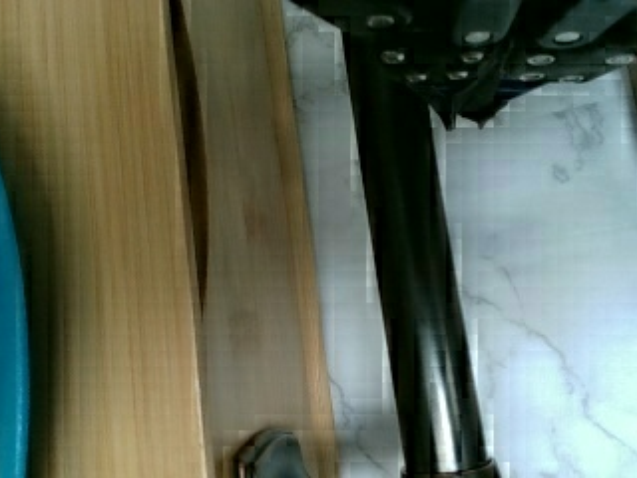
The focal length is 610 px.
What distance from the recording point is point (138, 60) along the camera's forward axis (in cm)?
13.5

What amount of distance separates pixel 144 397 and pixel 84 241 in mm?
35

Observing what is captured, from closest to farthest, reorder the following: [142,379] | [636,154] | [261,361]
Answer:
[142,379], [261,361], [636,154]

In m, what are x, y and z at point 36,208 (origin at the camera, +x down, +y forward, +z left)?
(-0.007, 0.135, 0.061)

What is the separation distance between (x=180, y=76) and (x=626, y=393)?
17.1 cm

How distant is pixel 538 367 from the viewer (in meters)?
0.21

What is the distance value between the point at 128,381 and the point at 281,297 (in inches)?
2.89

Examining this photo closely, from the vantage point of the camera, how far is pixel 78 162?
134 mm

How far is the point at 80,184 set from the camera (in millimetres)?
134

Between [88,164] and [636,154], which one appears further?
[636,154]

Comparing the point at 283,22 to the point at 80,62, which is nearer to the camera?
the point at 80,62

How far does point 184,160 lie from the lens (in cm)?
13.4

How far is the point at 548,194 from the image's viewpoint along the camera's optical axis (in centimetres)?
21.3

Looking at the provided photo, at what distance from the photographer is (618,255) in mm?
206

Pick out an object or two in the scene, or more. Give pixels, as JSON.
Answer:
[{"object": "bar", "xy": [417, 299]}]

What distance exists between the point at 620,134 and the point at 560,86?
26mm

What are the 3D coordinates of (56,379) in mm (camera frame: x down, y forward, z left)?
(29, 129, 54)

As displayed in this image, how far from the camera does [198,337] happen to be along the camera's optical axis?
0.13 m
